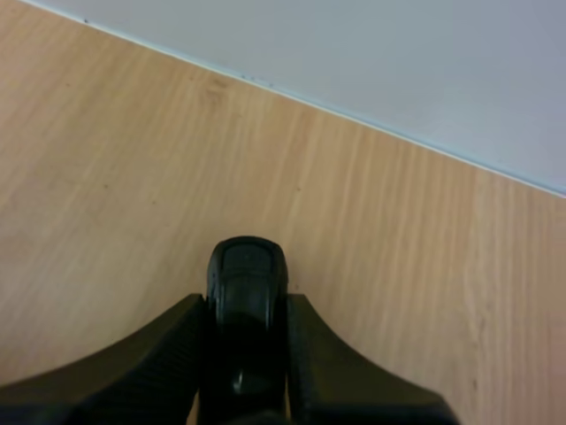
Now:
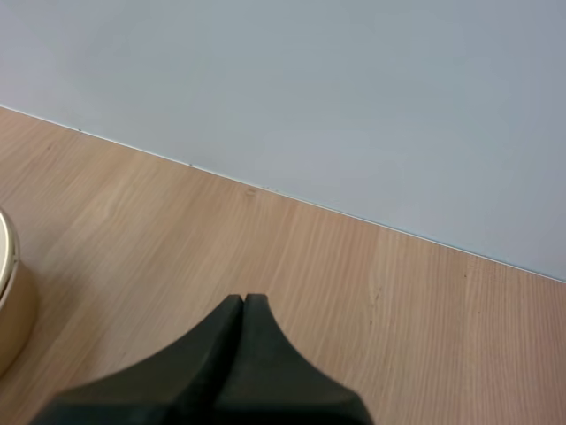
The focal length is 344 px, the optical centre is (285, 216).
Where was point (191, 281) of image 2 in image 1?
[79, 290]
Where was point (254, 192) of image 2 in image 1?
[224, 87]
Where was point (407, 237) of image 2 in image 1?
[529, 190]
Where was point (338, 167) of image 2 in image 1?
[437, 20]
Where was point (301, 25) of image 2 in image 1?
out of view
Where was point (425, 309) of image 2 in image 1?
out of view
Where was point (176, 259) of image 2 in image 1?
[45, 238]
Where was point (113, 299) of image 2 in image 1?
out of view
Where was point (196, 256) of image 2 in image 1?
[93, 229]
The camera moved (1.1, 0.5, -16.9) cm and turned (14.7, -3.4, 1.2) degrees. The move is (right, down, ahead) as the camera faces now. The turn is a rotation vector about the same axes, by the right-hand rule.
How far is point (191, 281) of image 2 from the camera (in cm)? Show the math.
Same point in image 1: (79, 290)
Lens distortion: small
With the camera's turn undone = (79, 290) rotated by (-14.7, 3.4, -1.2) degrees = (91, 390)
Disparity in y = 390 − 281 = 109 px
Pixels from centre = 390 − 216 = 174 px
Depth = (focal length × move down − pixels from centre × move ahead) ÷ disparity = (344 × 0.5 − 174 × (-16.9)) ÷ 109 = (172 − (-2940.6)) ÷ 109 = 3112.6 ÷ 109 = 28.6 cm
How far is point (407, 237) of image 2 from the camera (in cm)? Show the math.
Same point in image 1: (529, 190)
Lens distortion: small
With the camera's turn undone = (529, 190) rotated by (-14.7, 3.4, -1.2) degrees = (565, 274)
Disparity in x = 565 − 407 = 158 px
Pixels from centre = 565 − 285 = 280 px
Depth = (focal length × move right − pixels from centre × move ahead) ÷ disparity = (344 × 1.1 − 280 × (-16.9)) ÷ 158 = (378.4 − (-4732)) ÷ 158 = 5110.4 ÷ 158 = 32.3 cm
